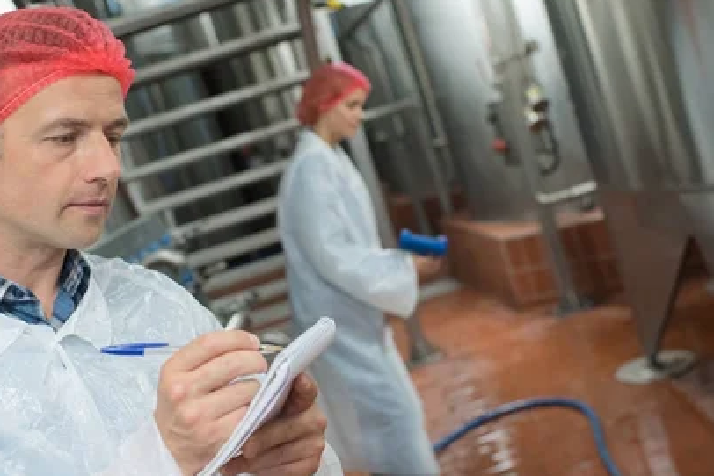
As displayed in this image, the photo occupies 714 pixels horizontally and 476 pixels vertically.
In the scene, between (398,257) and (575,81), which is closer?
(398,257)

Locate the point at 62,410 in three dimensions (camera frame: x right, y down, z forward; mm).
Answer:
(-348, 204, 1043)

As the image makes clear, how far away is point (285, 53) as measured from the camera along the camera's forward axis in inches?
280

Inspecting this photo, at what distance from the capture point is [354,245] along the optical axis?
281 centimetres

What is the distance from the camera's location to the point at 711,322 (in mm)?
4184

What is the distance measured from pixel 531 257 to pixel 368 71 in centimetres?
320

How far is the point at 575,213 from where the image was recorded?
206 inches

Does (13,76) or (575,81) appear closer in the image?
(13,76)

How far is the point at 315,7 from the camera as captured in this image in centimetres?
407

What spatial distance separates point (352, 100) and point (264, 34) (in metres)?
0.89

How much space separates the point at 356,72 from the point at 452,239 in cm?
378

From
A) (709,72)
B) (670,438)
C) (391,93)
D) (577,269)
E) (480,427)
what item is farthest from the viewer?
(391,93)

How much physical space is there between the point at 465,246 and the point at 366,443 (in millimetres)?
3548

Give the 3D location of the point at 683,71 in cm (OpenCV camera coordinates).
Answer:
(94, -48, 265)

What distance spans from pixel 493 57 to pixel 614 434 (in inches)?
103

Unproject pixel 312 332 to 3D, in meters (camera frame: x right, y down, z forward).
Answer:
(-0.05, 0.10, 0.96)

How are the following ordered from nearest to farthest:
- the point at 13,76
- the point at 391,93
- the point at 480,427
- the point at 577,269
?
the point at 13,76 < the point at 480,427 < the point at 577,269 < the point at 391,93

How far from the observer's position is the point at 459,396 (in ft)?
13.5

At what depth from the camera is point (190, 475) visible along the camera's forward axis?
939mm

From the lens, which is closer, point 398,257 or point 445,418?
point 398,257

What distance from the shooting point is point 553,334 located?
463cm

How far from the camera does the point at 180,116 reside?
3.80m

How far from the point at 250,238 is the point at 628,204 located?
5.35ft
